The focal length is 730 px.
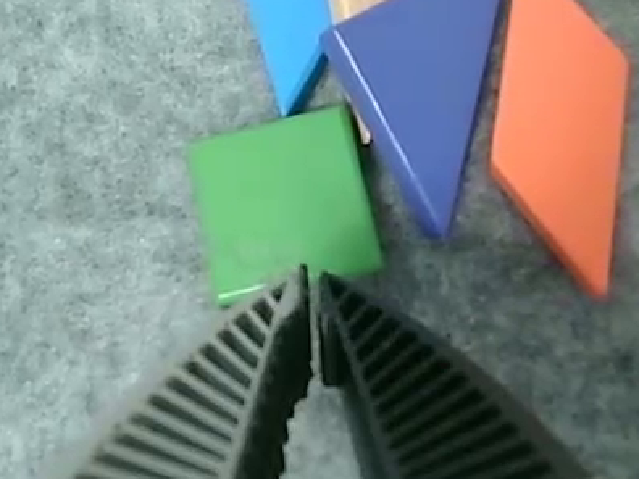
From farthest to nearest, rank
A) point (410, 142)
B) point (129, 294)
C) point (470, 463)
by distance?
point (129, 294) > point (410, 142) > point (470, 463)

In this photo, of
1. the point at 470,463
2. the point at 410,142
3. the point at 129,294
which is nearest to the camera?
the point at 470,463

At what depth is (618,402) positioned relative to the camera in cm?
13.9

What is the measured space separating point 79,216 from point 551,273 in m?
0.103

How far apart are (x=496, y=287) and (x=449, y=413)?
59 millimetres

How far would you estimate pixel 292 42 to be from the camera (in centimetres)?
15.6

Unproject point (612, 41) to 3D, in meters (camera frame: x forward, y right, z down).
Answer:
(0.150, 0.063, -0.042)

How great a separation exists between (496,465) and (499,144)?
74 millimetres

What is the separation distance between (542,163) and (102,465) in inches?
3.72

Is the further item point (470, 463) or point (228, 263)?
point (228, 263)

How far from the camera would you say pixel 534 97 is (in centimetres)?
14.1

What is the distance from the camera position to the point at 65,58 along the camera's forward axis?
0.174m

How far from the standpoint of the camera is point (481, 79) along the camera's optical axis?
145 mm

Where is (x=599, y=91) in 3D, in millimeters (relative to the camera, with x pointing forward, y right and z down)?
(139, 55, -29)

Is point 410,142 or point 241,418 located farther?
point 410,142

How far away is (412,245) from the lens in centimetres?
15.1

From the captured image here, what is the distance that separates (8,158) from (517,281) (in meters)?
0.117

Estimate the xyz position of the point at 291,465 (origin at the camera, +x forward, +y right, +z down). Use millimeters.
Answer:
(149, -5, 45)

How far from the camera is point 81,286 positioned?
0.538 feet

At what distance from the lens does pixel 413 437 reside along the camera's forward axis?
0.290 feet

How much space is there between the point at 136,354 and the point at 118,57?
6.8cm

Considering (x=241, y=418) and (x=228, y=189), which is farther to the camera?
(x=228, y=189)

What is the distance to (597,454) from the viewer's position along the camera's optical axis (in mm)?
138
